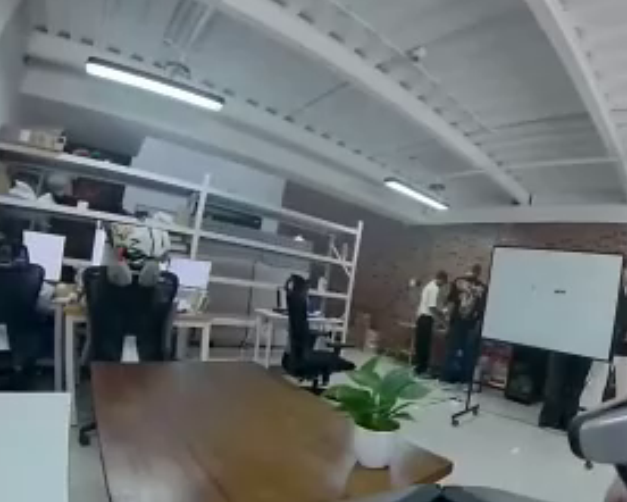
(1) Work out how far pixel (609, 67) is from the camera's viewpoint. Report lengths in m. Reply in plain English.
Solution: It's 1.65 m away.
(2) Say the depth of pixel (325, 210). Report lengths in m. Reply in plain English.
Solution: 5.28 m.
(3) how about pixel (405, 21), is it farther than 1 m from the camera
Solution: yes
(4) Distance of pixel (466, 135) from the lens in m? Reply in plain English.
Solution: 3.26 m.
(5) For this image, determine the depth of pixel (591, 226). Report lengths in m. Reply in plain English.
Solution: Estimated at 3.18 m.
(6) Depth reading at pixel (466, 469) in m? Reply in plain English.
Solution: Estimated at 1.80 m.
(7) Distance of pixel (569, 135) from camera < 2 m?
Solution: no
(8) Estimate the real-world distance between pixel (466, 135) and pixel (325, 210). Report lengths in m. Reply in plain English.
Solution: Around 2.49 m, point to point.
